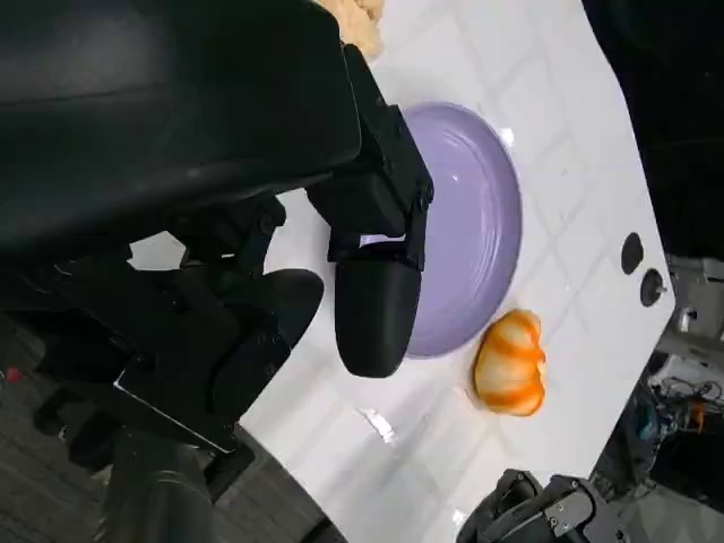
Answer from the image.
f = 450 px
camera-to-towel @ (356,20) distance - 244 mm
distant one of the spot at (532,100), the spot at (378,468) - the spot at (532,100)
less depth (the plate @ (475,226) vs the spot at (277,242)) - the spot at (277,242)
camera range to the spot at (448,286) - 390 mm
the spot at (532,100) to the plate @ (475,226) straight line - 148 mm
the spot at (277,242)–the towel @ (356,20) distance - 139 mm
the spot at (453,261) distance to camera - 388 mm
